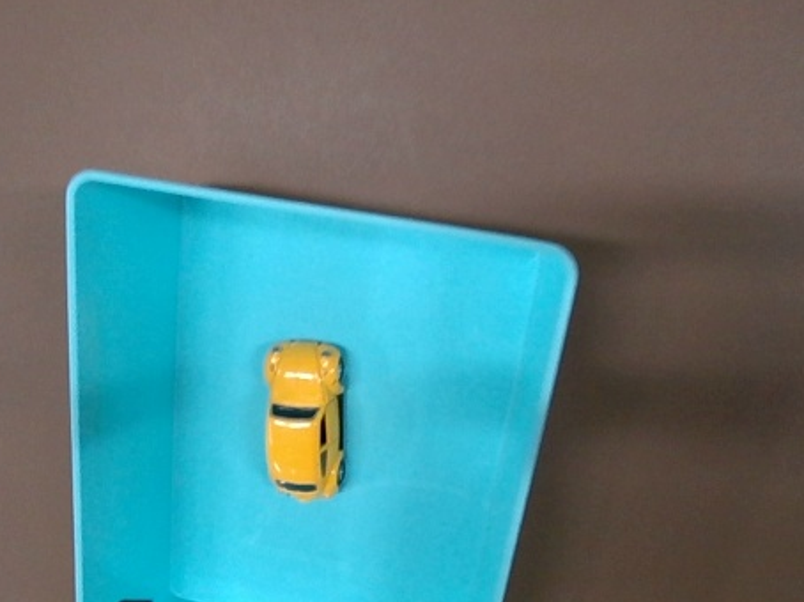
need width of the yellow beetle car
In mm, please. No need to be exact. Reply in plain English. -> 47mm wide.
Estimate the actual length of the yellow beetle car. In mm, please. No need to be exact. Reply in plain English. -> 102mm or so.
